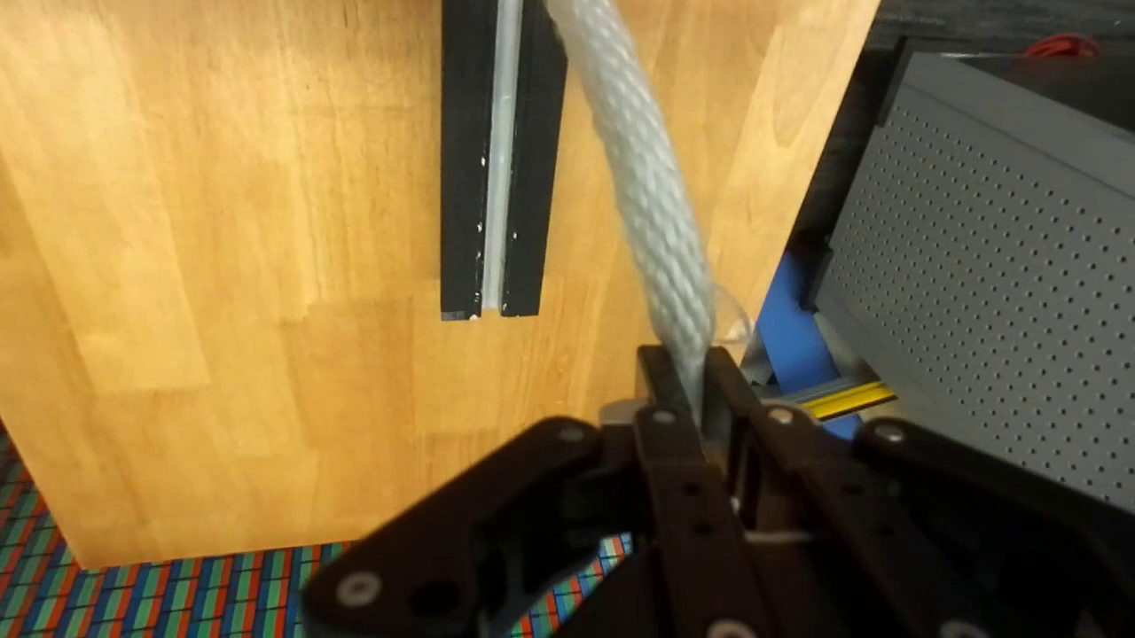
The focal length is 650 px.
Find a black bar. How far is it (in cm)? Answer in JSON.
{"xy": [458, 184], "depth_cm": 38.7}
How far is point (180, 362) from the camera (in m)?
0.483
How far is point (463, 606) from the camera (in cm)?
8.5
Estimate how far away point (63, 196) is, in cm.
39.5
